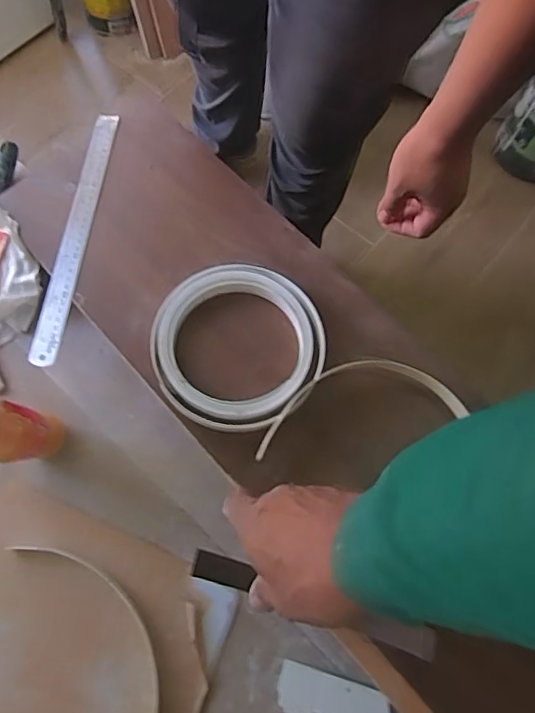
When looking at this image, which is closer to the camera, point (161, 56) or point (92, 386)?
point (92, 386)

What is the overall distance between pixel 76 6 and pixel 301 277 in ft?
3.722

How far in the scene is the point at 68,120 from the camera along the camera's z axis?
1278 millimetres

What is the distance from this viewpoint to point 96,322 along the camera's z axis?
57.2cm

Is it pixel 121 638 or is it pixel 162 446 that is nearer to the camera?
pixel 121 638

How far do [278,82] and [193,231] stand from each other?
0.185 metres

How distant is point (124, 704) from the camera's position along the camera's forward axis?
50.9 cm

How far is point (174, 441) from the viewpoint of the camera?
602mm

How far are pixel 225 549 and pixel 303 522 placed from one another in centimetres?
24.0

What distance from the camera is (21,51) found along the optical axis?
119.4 centimetres

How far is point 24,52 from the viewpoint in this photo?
1.198m

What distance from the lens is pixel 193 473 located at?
0.589 meters

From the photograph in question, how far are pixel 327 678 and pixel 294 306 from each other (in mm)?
359

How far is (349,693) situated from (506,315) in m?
0.746

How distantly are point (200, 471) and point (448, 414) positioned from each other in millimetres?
263

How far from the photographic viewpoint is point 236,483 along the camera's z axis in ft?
1.741

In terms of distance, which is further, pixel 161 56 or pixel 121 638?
pixel 161 56

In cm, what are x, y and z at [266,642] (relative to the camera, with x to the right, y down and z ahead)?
(-0.3, 27.5, 54.2)

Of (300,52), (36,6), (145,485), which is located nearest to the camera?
(300,52)

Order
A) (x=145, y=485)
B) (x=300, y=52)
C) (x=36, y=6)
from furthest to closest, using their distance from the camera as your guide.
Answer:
1. (x=36, y=6)
2. (x=145, y=485)
3. (x=300, y=52)

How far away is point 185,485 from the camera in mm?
585

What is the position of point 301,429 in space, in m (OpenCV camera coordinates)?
(0.032, 0.070, 0.535)

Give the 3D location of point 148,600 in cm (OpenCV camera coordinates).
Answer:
(-11.7, 23.7, 53.6)
